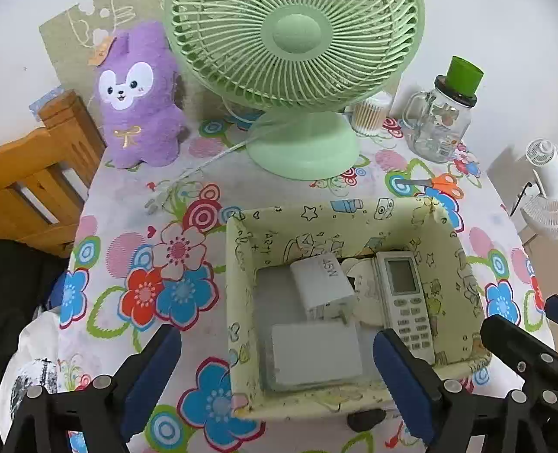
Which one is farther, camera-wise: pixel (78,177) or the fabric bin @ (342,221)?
pixel (78,177)
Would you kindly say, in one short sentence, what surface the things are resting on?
They are on a surface with a colourful floral covering.
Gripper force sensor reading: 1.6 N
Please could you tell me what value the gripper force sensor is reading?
It reads 1.6 N.
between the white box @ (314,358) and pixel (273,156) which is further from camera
pixel (273,156)
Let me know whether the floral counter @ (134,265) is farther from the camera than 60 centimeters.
nope
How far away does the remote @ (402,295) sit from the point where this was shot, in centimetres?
22.9
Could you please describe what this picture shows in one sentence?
A robot gripper is positioned over a cream bin holding white items and a remote-like device, with a green fan, a purple plush toy and a glass jar mug nearby.
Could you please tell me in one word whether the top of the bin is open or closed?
Open
